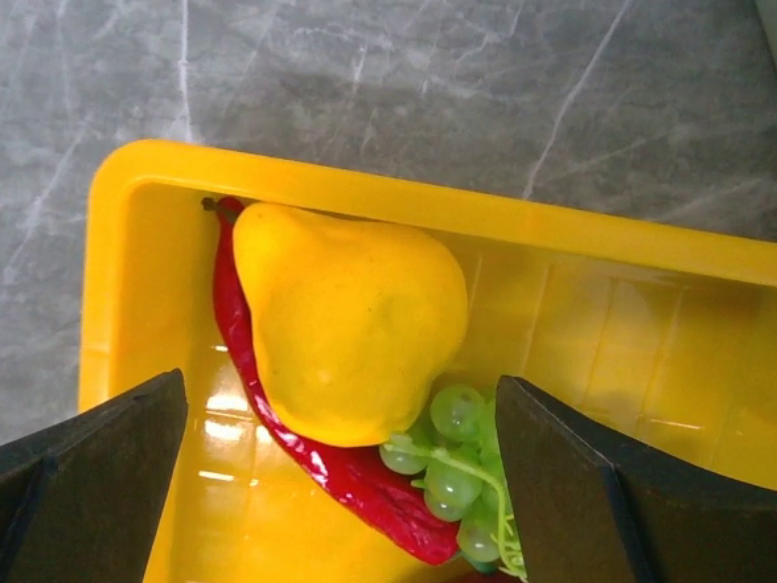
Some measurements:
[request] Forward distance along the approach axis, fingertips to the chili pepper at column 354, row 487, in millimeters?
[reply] It's 6 millimeters.
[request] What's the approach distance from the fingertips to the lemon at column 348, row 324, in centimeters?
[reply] 2.3 centimeters in the pointing direction.
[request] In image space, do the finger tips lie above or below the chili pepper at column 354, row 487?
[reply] In the shot, the finger tips are above the chili pepper at column 354, row 487.
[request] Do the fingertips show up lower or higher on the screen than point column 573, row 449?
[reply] In the image, the fingertips appear higher than point column 573, row 449.
